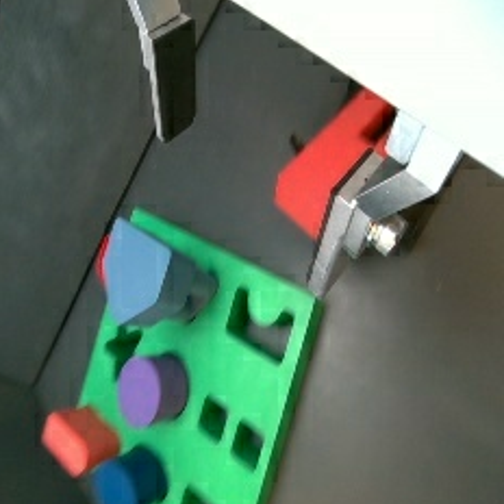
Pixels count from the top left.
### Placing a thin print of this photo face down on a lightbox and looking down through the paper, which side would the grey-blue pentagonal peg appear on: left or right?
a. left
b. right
b

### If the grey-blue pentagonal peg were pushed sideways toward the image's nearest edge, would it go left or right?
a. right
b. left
b

